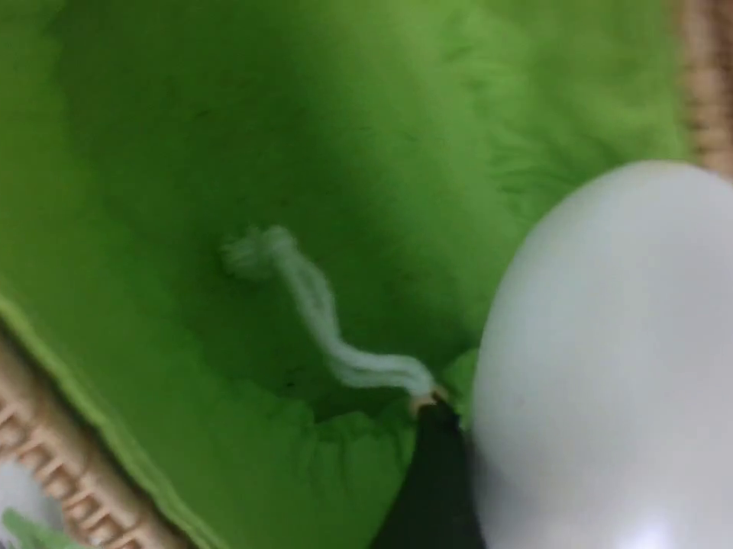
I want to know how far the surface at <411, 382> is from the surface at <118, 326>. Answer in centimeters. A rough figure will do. Just about 11cm.
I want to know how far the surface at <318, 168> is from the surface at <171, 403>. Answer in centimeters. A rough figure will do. Just about 10cm.
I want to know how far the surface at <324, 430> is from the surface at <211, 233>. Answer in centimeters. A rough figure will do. Just about 8cm.
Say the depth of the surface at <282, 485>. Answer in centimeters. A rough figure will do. Close to 22cm.
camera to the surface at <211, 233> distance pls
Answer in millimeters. Its depth is about 237mm.
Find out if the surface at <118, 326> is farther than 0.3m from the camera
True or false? False.
